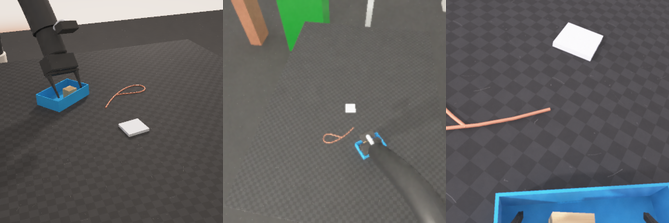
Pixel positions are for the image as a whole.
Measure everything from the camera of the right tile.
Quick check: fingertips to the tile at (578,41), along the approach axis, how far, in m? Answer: 0.133 meters.
